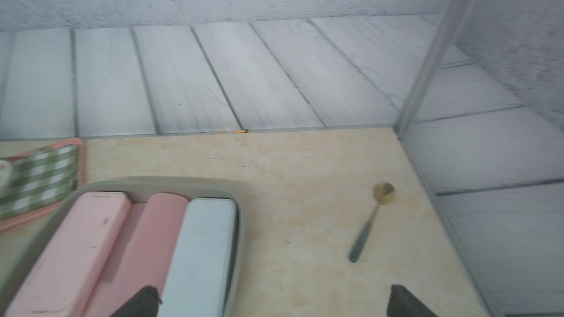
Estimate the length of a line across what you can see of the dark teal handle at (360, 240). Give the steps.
Physical size ≈ 8.3 cm
Opposite edges: (351, 261), (369, 221)
Apparent size = √((369 − 351)² + (261 − 221)²) = 44 px
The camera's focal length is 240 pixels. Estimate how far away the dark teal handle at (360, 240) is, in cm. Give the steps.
Distance = focal length × physical size / apparent size = 240 × 8.3 / 44 = 45.3 cm
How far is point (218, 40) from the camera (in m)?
0.538
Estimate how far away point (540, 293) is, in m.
0.362
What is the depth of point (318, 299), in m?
0.376
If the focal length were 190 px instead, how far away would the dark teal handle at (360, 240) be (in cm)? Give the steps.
Distance = focal length × physical size / apparent size = 190 × 8.3 / 44 = 35.8 cm
